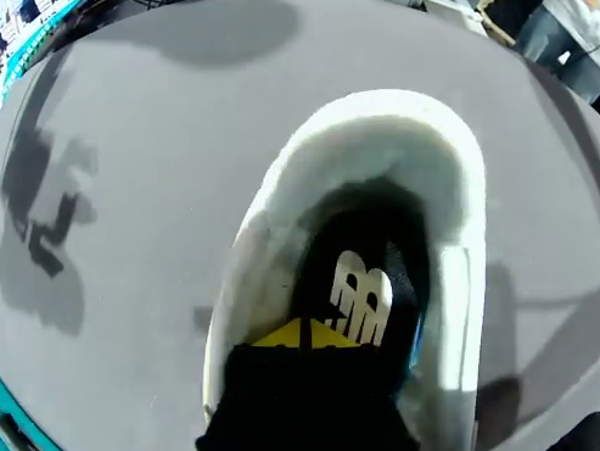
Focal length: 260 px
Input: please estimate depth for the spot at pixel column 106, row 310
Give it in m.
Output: 0.151 metres
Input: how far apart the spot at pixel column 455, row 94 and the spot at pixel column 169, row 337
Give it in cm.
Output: 29.3 centimetres
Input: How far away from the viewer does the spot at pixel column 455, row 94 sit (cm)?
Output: 17.3 centimetres
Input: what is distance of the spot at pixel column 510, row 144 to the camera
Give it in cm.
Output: 16.4 centimetres
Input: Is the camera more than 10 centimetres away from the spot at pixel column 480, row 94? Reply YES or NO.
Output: YES
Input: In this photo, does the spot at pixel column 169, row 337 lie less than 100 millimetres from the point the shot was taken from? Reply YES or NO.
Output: NO
